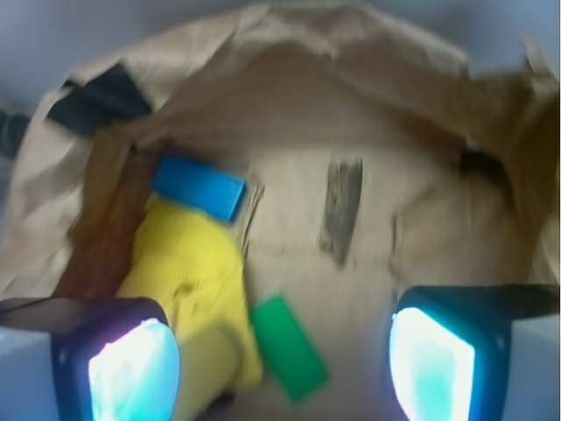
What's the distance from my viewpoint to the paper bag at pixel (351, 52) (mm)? 136 mm
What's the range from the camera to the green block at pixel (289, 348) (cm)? 17.8 cm
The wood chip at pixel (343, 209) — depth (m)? 0.192 m
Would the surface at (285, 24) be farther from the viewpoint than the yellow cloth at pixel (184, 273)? No
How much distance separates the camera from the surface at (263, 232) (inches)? 8.1 in
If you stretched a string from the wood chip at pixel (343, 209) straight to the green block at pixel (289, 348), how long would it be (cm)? 9.5 cm
